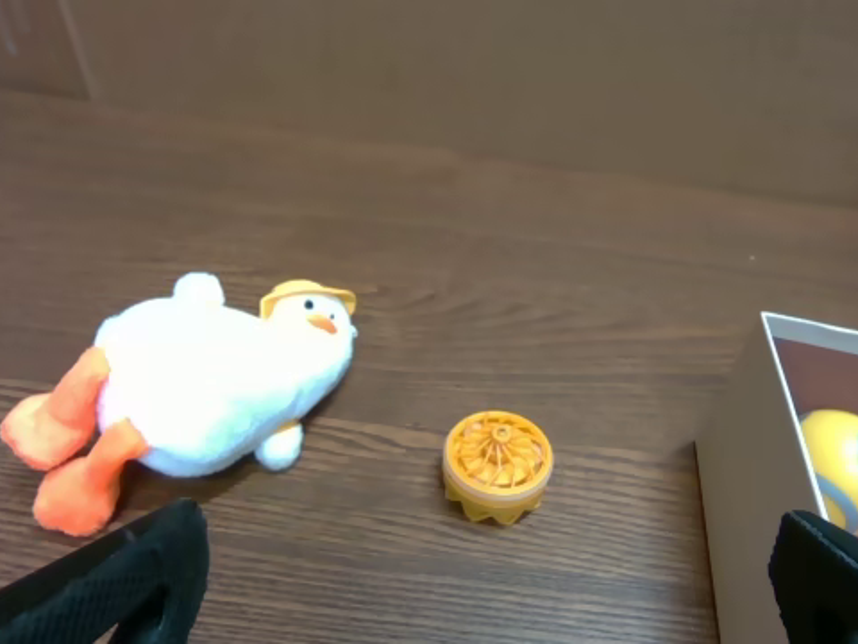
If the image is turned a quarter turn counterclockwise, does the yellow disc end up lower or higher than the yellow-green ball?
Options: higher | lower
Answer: lower
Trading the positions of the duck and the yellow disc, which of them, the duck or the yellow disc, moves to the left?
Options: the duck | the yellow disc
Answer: the yellow disc
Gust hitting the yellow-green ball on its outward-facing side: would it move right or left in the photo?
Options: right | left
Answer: left
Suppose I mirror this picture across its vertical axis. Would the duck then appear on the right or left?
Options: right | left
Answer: right
